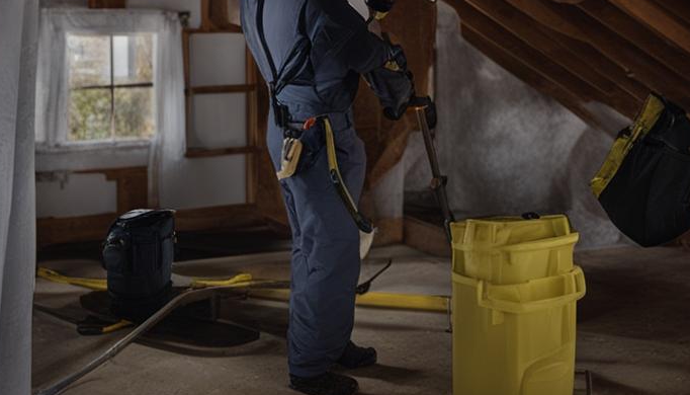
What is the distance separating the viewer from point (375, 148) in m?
5.58

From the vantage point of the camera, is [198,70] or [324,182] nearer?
[324,182]

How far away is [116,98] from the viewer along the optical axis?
6333 mm

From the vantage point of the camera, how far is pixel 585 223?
6030mm

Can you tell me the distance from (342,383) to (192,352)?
0.74 metres

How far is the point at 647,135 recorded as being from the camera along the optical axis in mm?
3211

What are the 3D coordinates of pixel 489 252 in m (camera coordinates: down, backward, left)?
(0.14, -2.47, -0.38)

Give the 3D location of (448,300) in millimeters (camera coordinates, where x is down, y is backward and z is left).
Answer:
(426, -3984, -433)

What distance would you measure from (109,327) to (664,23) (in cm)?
251

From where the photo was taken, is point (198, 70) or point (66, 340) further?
point (198, 70)

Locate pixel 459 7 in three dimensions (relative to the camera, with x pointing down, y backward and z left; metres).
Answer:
(-1.06, -5.24, -0.64)

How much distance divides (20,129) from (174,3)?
522cm

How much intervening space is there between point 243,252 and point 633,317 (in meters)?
2.50

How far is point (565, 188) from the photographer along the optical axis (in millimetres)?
6106

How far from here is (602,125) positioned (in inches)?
231

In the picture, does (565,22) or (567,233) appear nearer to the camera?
(567,233)

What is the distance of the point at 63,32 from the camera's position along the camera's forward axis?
19.7ft

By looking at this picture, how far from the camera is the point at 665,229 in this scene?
3.43 meters

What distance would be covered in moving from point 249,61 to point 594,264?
9.43ft

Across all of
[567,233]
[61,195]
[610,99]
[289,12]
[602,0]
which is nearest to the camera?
[567,233]

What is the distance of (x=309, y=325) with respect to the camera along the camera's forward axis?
10.4ft

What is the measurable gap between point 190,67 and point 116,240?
2736mm

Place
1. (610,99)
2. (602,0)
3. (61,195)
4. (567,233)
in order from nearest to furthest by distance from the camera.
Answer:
(567,233) → (602,0) → (610,99) → (61,195)
